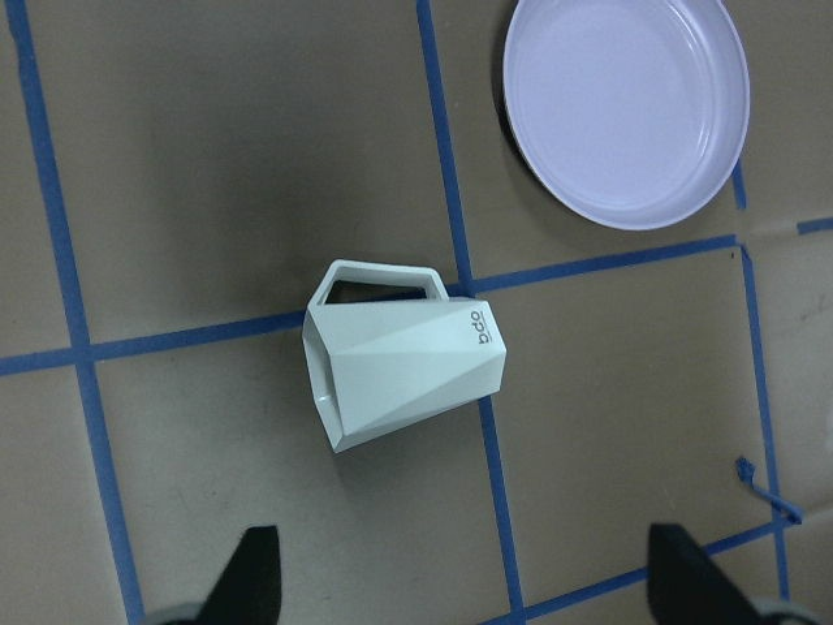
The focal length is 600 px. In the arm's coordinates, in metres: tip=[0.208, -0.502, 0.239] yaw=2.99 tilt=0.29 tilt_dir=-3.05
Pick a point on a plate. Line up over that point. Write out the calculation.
Plate: pixel (626, 91)
Spot straight below the gripper: (358, 413)
Error right in the picture ≈ 0.214 m
Error up in the picture ≈ 0.209 m
Picture right, in the arm's axes = (cos(yaw), sin(yaw)) = (cos(2.99), sin(2.99)) = (-0.989, 0.151)
Picture up, in the arm's axes = (-sin(yaw), cos(yaw)) = (-0.151, -0.989)
Move = error right · picture right + error up · picture up = 0.214 · (-0.989, 0.151) + 0.209 · (-0.151, -0.989) = (-0.243, -0.174) m
Target = tip + move = (0.208, -0.502) + (-0.243, -0.174) = (-0.035, -0.676) m
Length of the move = √((-0.243)² + (-0.174)²) = 0.299 m
Lined up to begin with (within 0.02 m)? 0.299 ≥ 0.02, so no
